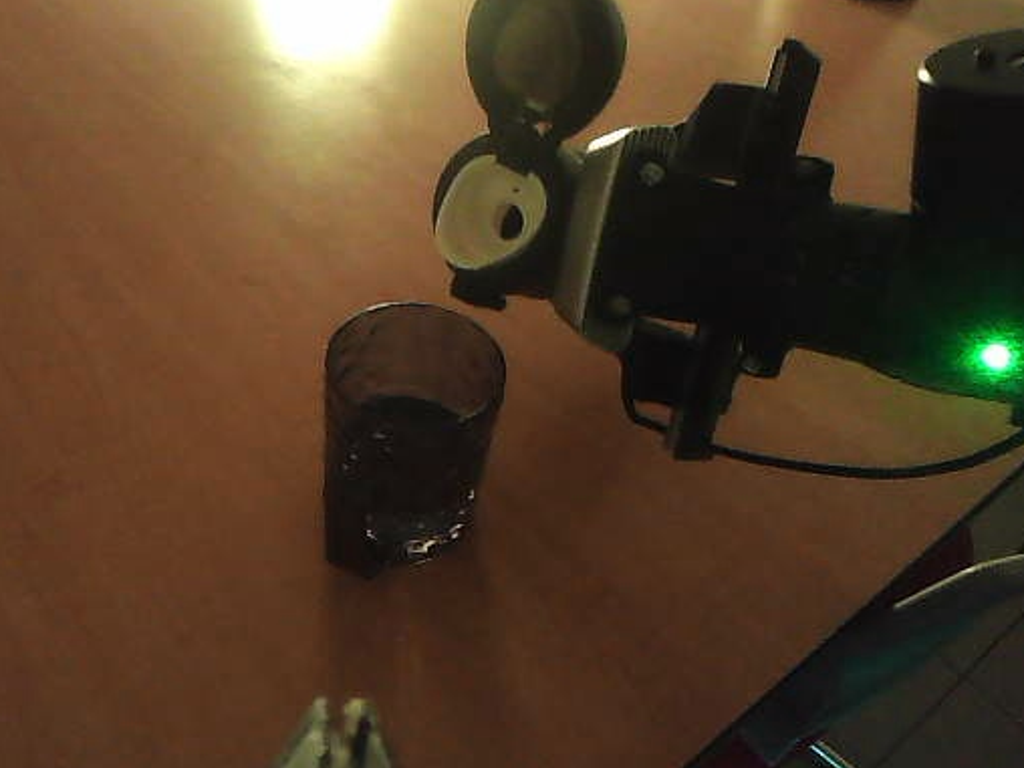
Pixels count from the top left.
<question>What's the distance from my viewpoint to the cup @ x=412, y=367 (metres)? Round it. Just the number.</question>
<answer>0.43</answer>
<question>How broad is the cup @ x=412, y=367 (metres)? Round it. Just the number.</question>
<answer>0.07</answer>
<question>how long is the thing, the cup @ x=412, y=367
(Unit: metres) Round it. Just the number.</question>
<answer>0.12</answer>
